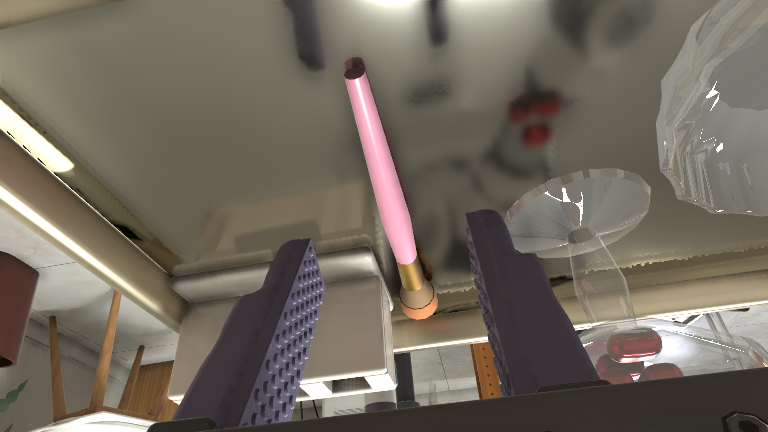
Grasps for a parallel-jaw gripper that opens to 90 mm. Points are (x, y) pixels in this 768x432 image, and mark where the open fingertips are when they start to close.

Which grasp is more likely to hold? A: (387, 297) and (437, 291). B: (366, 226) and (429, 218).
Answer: B

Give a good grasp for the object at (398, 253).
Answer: [[359, 220], [434, 206]]

